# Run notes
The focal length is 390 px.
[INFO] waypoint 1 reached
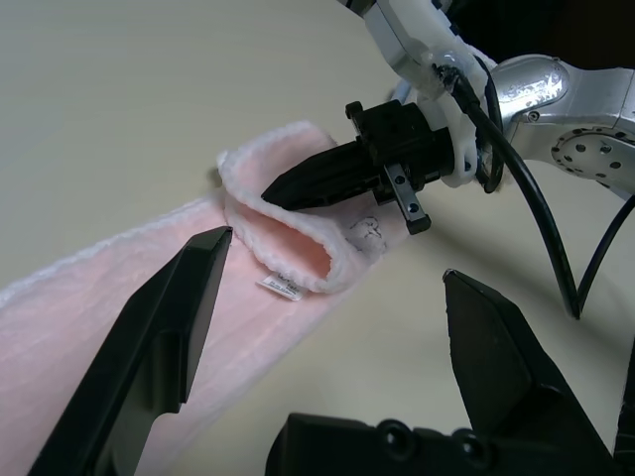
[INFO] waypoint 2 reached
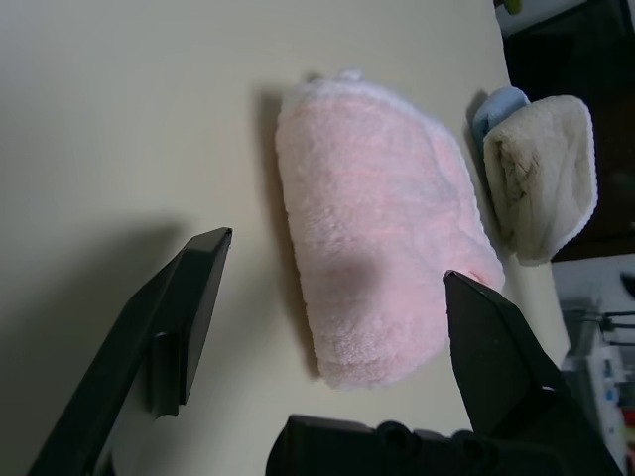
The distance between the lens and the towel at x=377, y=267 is 17 centimetres.
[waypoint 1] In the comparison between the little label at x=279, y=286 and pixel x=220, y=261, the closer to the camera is pixel x=220, y=261.
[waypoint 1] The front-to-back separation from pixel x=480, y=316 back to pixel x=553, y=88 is 14 centimetres.
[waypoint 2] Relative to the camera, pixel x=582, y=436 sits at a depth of 7 centimetres.
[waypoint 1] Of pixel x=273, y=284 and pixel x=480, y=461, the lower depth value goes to pixel x=480, y=461.
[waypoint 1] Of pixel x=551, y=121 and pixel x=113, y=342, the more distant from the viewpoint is pixel x=551, y=121.
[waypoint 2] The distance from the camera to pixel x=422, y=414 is 23 centimetres.
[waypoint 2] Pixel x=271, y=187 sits 18 centimetres from the camera.
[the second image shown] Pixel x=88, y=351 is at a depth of 11 centimetres.
